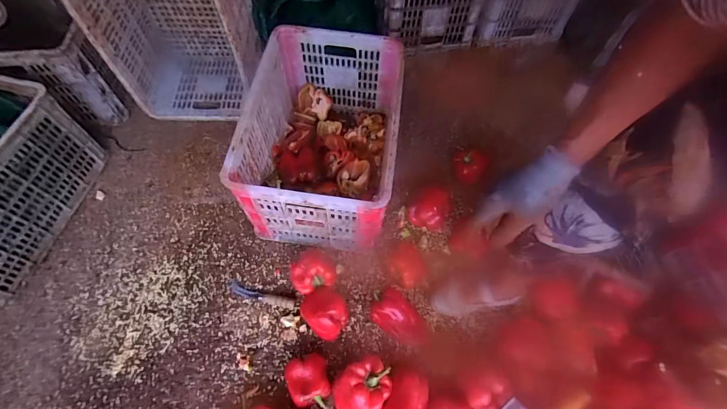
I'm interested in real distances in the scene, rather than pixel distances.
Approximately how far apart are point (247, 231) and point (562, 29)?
4.562ft

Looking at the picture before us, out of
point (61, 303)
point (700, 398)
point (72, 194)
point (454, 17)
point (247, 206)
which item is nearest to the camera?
point (700, 398)

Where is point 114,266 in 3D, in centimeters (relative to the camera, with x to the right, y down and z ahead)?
(-66.3, 16.6, 94.1)

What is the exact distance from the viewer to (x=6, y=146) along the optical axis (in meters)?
0.815

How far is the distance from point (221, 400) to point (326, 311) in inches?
12.36

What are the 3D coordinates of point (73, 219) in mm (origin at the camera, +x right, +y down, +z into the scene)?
(-823, 43, 1001)

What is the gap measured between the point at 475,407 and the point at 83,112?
1.354 m

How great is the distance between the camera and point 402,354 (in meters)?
0.876

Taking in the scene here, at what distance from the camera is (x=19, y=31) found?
4.046 feet

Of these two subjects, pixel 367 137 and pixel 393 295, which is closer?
pixel 393 295

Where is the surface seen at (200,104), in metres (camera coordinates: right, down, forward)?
(-0.557, -0.342, 1.208)

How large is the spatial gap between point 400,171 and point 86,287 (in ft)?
2.992

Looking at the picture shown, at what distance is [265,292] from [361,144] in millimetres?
519

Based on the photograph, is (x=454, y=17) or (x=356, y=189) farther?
(x=454, y=17)

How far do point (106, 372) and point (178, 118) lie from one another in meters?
0.760

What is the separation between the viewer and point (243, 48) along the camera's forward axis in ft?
3.231

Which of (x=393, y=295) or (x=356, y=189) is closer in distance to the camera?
(x=393, y=295)

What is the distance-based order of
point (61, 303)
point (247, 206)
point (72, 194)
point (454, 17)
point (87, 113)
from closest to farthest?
point (247, 206) < point (61, 303) < point (72, 194) < point (87, 113) < point (454, 17)

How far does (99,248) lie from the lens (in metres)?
0.963

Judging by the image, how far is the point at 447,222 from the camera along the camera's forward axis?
40.24 inches

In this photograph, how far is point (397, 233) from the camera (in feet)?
3.287

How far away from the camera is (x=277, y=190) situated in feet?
2.354

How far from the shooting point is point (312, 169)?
0.963 meters
